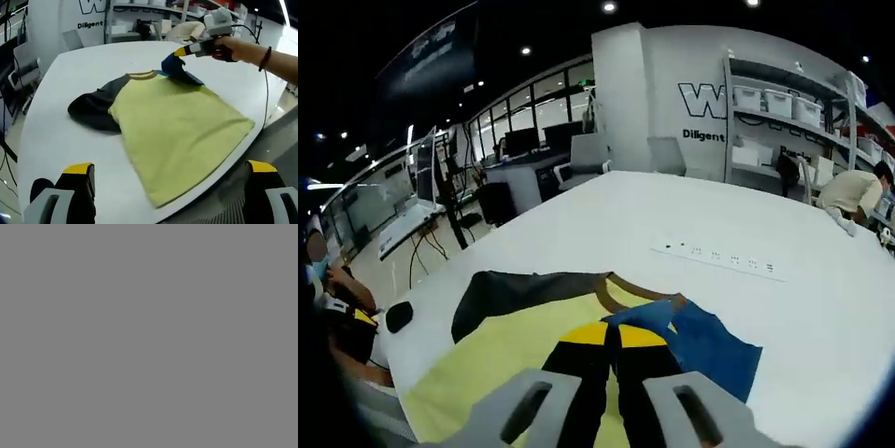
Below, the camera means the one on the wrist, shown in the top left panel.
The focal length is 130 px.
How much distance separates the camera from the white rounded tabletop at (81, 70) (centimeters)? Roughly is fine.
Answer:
About 54 centimeters.
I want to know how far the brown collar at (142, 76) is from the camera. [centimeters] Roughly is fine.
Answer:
About 50 centimeters.
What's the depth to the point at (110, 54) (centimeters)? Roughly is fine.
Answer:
About 74 centimeters.
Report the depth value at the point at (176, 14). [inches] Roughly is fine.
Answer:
About 99 inches.
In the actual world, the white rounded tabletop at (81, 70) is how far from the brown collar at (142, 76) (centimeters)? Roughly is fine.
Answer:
About 31 centimeters.
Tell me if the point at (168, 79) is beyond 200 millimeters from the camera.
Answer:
Yes.
